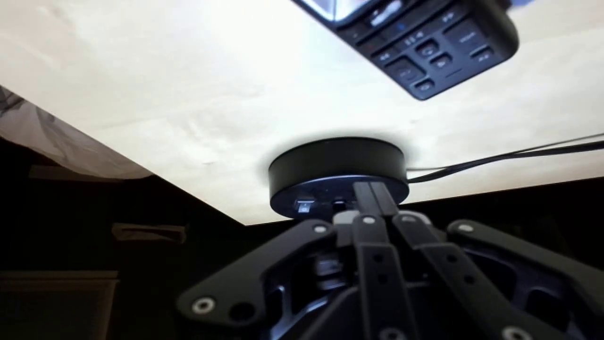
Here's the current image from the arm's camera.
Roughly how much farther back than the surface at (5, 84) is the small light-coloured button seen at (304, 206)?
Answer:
12.6 cm.
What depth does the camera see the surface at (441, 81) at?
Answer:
15.8 cm.
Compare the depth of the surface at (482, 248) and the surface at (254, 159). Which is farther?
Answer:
The surface at (254, 159).
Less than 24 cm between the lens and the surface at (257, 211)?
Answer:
No.
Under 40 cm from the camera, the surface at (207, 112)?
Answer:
Yes.
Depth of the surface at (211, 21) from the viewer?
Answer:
15.0 cm.
